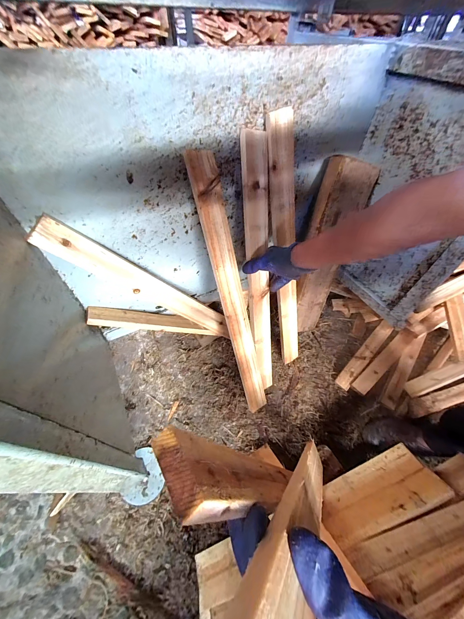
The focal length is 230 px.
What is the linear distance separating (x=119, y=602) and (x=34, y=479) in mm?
434

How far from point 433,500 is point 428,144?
2.236 ft

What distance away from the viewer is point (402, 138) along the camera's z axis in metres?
0.511

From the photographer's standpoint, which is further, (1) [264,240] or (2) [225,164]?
(1) [264,240]

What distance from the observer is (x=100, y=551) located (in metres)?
0.476

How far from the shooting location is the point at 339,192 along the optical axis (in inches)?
21.78

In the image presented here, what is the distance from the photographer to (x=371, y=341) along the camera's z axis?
2.431 ft

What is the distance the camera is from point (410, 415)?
636mm

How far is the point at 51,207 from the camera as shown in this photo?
0.368 meters

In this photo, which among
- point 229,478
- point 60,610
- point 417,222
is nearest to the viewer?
point 229,478

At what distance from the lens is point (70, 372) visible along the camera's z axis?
33.7 cm

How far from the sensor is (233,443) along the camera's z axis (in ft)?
2.000

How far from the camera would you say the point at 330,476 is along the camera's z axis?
0.518 metres

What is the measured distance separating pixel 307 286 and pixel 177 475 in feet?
2.036

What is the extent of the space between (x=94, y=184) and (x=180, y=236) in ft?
0.596

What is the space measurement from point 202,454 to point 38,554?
0.616 m

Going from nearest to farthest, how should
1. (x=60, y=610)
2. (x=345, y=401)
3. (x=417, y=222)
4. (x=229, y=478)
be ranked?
(x=229, y=478) < (x=417, y=222) < (x=60, y=610) < (x=345, y=401)

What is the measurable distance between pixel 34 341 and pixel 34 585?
1.759 ft

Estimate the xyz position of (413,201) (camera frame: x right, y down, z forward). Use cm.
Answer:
(19.2, -11.5, 24.7)

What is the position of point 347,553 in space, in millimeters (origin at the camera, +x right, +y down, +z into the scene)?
(195, 411, 392)

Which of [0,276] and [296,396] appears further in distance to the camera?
[296,396]

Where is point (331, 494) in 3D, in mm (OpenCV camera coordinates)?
(202, 378, 475)

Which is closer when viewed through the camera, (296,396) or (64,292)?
(64,292)
